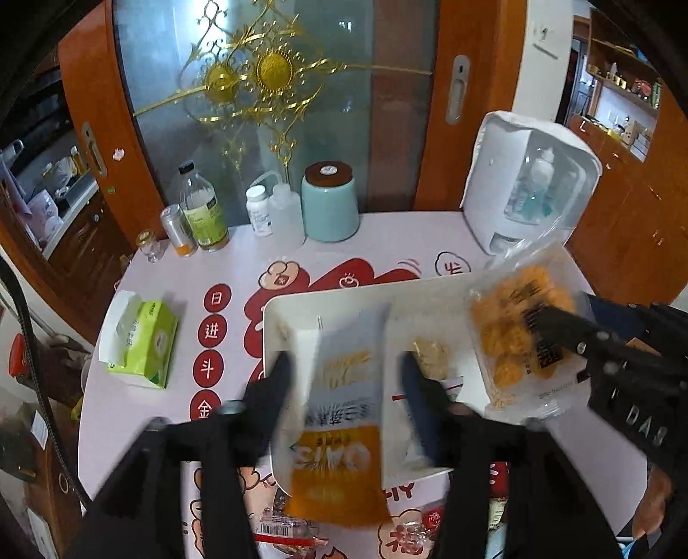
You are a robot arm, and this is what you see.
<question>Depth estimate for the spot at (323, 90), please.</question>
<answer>15.2 inches.</answer>
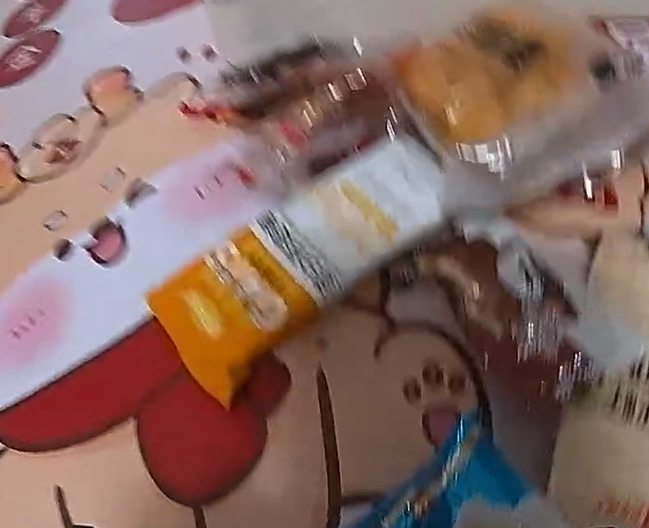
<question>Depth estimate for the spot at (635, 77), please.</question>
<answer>6.5 inches.</answer>
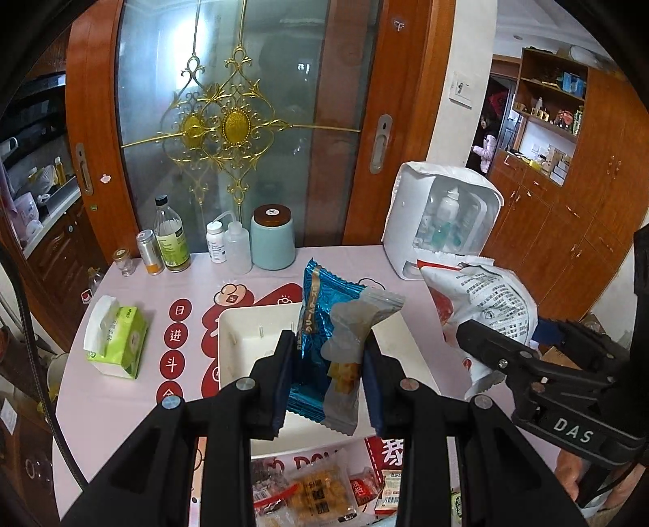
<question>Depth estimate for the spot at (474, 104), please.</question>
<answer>18.9 inches.</answer>
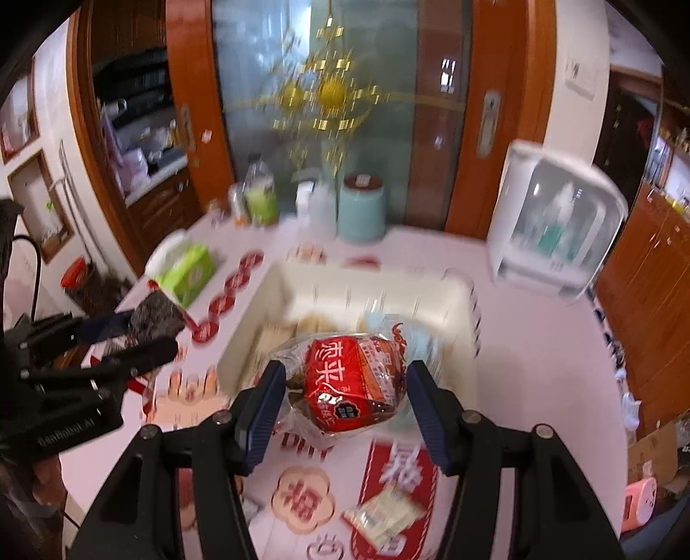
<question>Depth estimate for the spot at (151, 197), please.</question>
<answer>43.6 inches.</answer>
